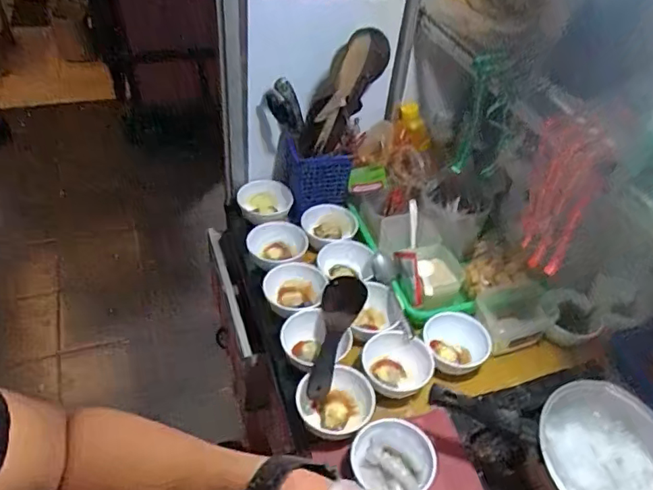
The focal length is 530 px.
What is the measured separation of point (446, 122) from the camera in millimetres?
917

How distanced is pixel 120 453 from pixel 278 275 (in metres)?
0.417

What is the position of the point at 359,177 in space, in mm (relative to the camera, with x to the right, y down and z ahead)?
(59, -118, 917)

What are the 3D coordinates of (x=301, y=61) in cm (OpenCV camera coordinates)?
(-4.5, -34.2, 99.2)

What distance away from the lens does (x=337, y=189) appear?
883mm

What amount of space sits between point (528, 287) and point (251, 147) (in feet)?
1.698

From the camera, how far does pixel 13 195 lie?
0.966 metres

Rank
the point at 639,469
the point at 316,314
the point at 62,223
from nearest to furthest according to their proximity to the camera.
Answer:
1. the point at 639,469
2. the point at 316,314
3. the point at 62,223

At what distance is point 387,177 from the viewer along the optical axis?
895 millimetres

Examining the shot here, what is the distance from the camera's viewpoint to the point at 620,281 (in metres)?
0.771

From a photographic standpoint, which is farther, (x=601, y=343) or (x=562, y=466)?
(x=601, y=343)

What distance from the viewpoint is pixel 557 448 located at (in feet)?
1.969

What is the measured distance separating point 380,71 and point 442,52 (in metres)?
0.125

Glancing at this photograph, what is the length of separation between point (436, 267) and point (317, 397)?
28.2cm

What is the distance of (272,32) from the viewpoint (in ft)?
2.881

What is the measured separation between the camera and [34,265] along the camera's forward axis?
3.815 ft

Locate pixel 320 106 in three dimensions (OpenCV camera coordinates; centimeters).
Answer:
(-0.9, -21.5, 82.4)

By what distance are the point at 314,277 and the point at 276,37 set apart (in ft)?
1.377

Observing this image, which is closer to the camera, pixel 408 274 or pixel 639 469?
pixel 639 469

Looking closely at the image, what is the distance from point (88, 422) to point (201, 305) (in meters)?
0.712

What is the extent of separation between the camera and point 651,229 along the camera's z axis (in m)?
0.722

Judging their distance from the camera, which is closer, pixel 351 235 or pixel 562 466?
pixel 562 466

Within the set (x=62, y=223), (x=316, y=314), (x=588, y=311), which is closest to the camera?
(x=316, y=314)
